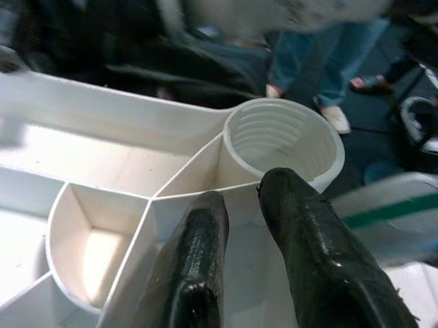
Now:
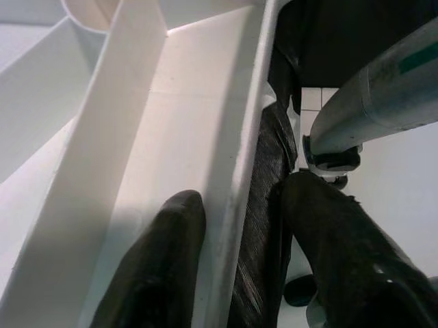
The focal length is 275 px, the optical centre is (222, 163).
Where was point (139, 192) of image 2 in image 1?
out of view
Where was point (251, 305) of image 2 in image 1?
out of view
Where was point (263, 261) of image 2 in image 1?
out of view
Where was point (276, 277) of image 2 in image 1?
out of view
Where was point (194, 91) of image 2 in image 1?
hidden
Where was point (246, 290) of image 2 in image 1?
out of view
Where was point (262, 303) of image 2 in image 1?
on the gripper
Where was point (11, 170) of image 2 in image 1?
out of view
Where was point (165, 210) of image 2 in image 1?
on the gripper
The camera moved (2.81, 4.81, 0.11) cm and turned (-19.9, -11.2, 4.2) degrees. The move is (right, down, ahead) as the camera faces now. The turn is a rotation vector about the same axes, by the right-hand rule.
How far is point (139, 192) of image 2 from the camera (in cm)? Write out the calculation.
Match in image 1: out of view, so can't triangulate
Depth ≈ 13.8 cm
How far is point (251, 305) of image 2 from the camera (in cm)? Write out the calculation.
Match in image 1: out of view, so can't triangulate
Depth ≈ 9.9 cm
